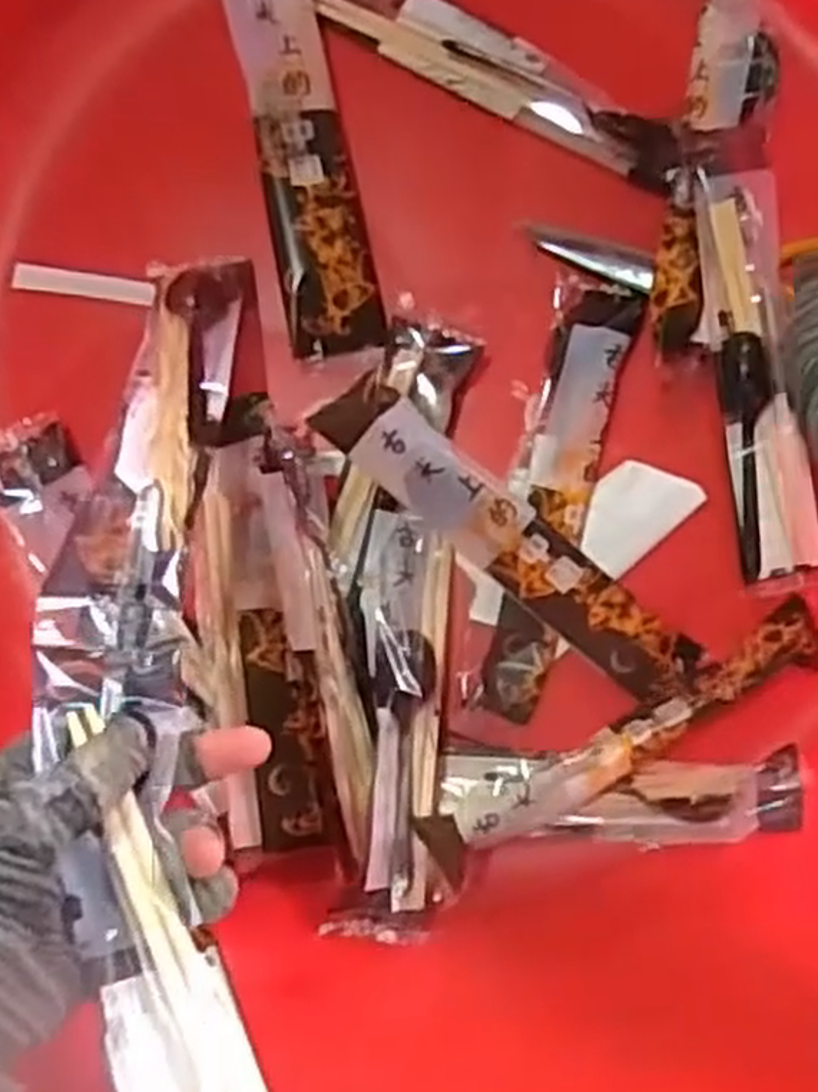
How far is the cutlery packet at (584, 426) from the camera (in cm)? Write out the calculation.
Edges: (595, 286), (493, 715)
True span ~ 22.3 cm
Span in pixels = sqrt((595 - 493)**2 + (715 - 286)**2) = 441 px
Focal length ~ 1080 px
Depth = focal length * true span / span in pixels = 1080 * 22.3 / 441 = 54.6 cm
